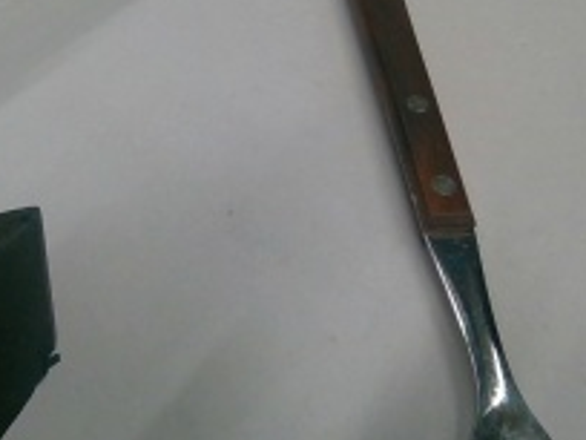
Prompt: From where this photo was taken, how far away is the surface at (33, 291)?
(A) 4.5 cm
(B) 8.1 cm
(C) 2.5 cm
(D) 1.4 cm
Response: (B)

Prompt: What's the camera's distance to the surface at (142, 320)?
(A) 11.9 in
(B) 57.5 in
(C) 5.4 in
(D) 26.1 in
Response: (C)

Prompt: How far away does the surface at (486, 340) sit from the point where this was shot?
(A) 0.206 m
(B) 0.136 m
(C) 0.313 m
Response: (B)

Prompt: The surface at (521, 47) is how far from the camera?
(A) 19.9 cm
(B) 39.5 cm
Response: (A)

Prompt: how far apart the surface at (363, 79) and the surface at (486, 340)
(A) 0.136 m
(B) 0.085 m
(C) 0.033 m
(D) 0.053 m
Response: (B)

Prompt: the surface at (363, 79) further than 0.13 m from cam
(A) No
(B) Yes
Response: (B)

